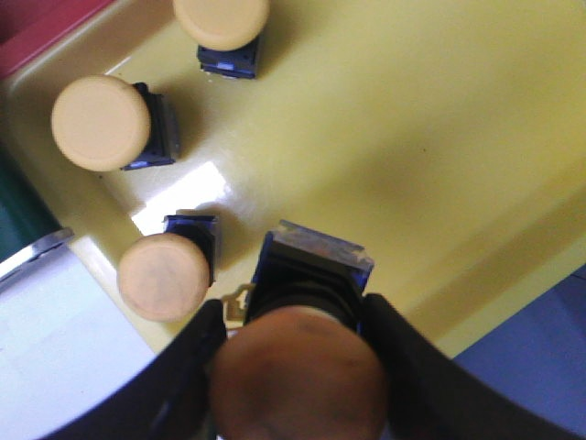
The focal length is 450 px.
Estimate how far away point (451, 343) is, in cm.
24.8
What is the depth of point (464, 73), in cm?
26.1
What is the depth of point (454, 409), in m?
0.07
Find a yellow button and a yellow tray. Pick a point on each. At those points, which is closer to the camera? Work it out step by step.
Yellow button: at (101, 119), depth ≈ 18.2 cm
Yellow tray: at (414, 130), depth ≈ 26.4 cm
Compare the depths: 18.2 < 26.4
Closer to the camera: yellow button
